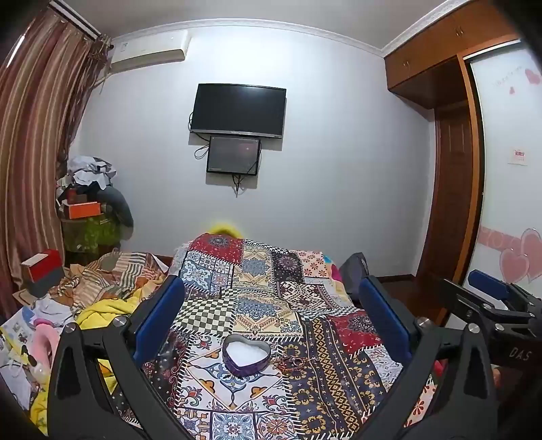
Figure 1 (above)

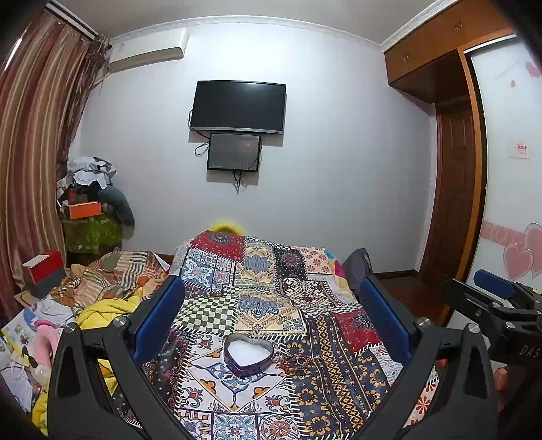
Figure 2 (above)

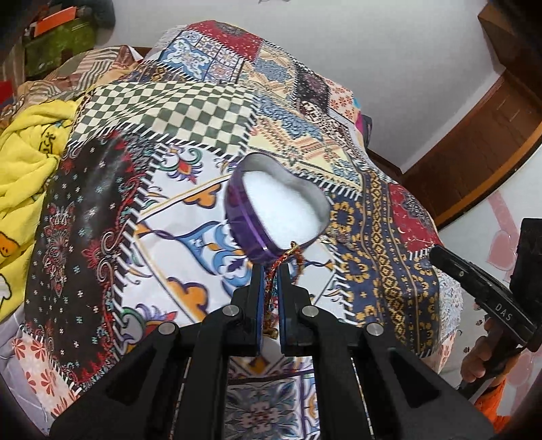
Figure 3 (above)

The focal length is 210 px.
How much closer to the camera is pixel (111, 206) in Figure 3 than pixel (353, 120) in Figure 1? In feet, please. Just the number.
5
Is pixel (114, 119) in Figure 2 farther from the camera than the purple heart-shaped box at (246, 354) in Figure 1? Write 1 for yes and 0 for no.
1
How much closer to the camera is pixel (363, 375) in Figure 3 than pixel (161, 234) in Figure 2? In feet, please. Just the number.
5
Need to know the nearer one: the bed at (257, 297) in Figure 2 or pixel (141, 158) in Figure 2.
bed at (257, 297) in Figure 2
